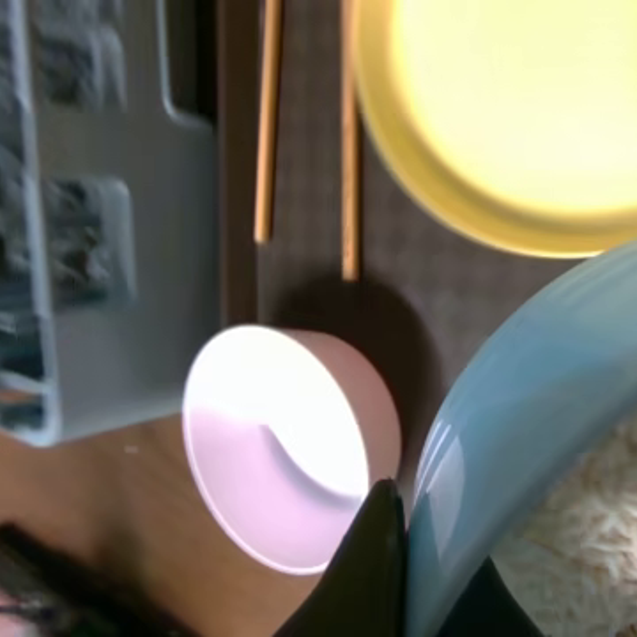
Q1. For the yellow plate at x=584, y=121, what's the left/right correction for the gripper? No need to be exact.
A1. right: 7 centimeters

Q2. Which way, up or down in the wrist camera picture, should the jaws move so they point straight at the yellow plate at x=584, y=121?
A2. up

Q3. Determine if the end effector, advanced 22 centimeters along its pointing direction, would still be short of the yellow plate at x=584, y=121. (Y/N)
A3. N

